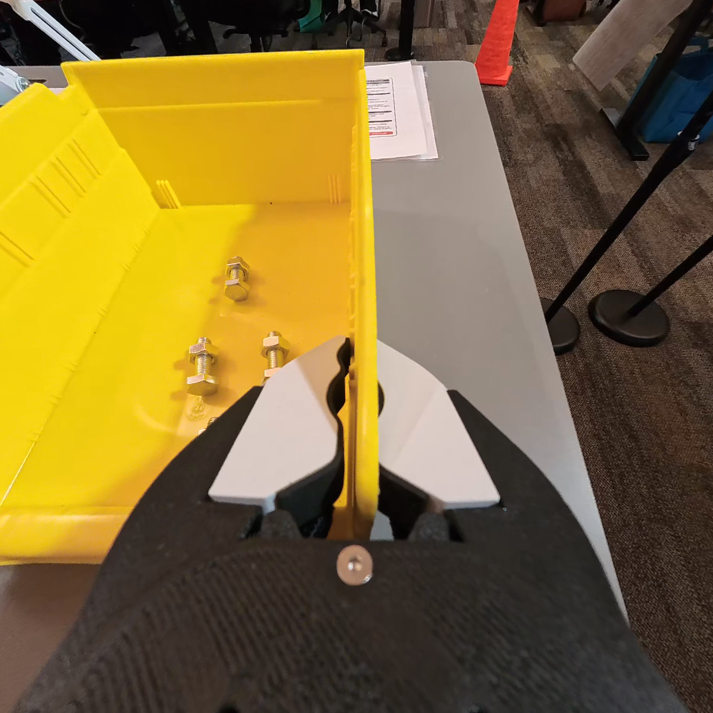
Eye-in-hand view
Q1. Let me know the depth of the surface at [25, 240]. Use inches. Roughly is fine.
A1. around 7 inches

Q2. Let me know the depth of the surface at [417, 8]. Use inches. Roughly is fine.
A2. around 113 inches

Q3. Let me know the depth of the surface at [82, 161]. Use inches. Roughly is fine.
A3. around 8 inches

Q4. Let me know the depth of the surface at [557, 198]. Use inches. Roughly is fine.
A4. around 58 inches

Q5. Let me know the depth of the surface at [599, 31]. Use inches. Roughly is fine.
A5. around 61 inches

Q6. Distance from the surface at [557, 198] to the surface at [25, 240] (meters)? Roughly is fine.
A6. around 1.87 meters

